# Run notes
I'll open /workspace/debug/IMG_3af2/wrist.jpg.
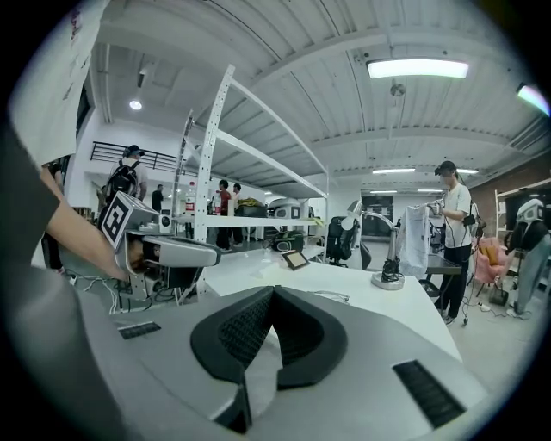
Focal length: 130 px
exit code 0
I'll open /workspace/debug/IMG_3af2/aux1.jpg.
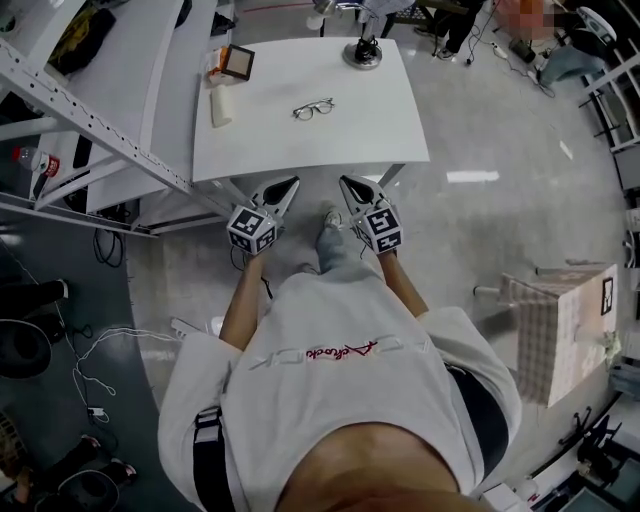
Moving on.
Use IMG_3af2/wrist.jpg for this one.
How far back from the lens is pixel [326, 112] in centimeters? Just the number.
181.8

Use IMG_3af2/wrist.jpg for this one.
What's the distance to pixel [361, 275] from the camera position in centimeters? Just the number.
56.1

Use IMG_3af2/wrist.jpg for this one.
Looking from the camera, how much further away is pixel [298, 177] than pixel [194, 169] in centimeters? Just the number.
24.0

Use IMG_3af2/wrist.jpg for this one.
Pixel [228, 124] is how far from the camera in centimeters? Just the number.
96.2

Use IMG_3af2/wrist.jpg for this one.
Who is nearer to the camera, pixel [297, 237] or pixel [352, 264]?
pixel [297, 237]

